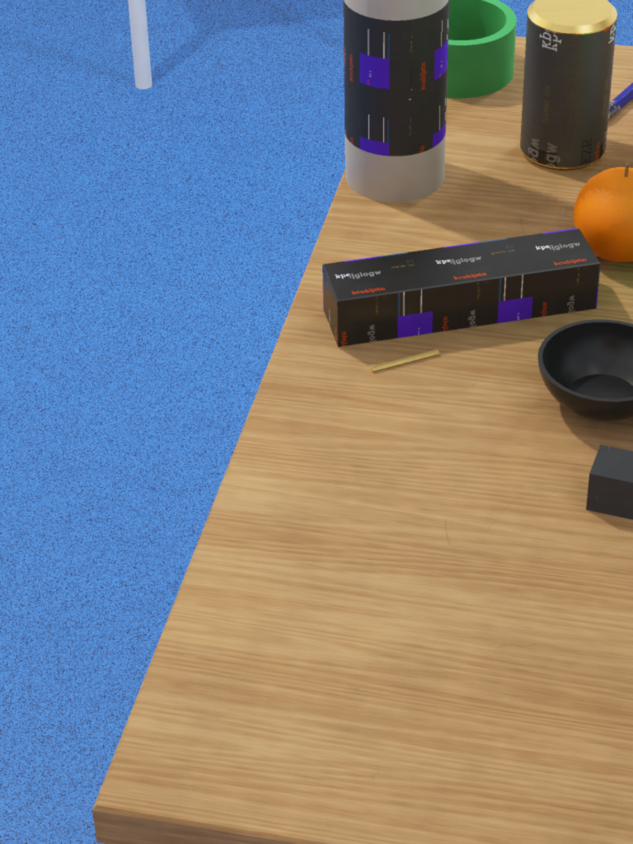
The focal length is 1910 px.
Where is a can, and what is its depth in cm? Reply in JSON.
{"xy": [567, 82], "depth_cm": 141.4}
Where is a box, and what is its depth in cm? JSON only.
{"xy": [460, 287], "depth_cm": 128.5}
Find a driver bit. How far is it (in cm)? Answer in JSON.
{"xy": [405, 360], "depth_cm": 127.7}
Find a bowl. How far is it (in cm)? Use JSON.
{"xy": [590, 368], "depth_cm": 126.0}
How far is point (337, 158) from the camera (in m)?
3.041
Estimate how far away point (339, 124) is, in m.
3.123
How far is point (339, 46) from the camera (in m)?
3.333
